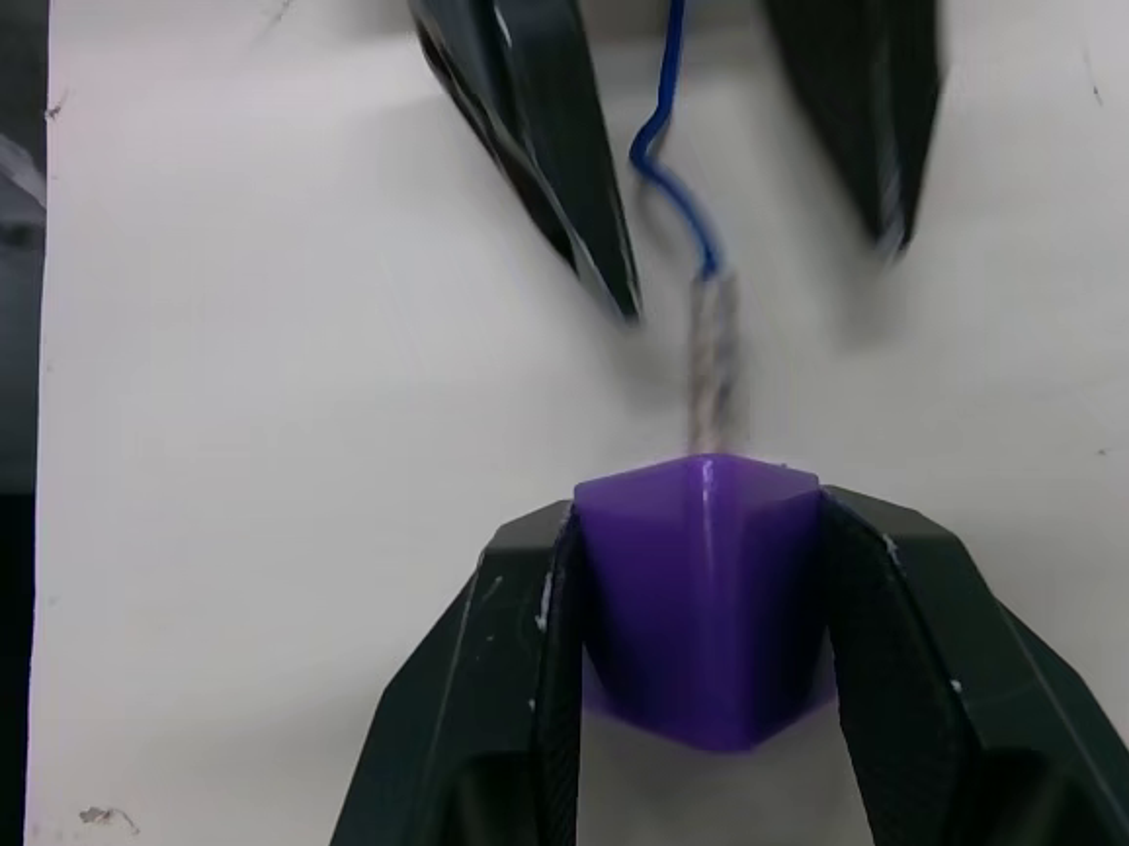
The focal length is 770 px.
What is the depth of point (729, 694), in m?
0.08
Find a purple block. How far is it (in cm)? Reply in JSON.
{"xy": [706, 645], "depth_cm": 7.6}
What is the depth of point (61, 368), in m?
0.11
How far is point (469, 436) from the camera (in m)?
0.11
